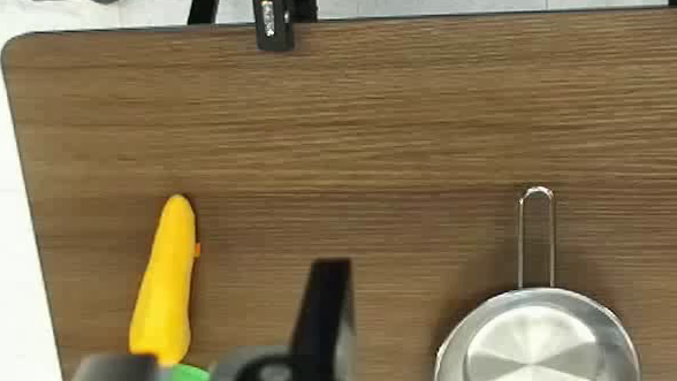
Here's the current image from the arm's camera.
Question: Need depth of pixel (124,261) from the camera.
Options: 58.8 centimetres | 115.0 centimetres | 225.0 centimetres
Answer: 58.8 centimetres

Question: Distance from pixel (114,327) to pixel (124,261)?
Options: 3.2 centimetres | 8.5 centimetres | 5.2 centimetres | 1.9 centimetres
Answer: 5.2 centimetres

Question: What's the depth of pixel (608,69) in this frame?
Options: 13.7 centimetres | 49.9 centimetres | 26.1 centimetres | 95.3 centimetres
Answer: 49.9 centimetres

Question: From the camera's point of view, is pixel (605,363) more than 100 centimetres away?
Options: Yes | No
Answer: No

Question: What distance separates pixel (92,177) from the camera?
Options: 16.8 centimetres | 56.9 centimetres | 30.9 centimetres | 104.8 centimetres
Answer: 56.9 centimetres

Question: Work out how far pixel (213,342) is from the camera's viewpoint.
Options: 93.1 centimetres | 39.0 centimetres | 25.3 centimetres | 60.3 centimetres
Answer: 60.3 centimetres

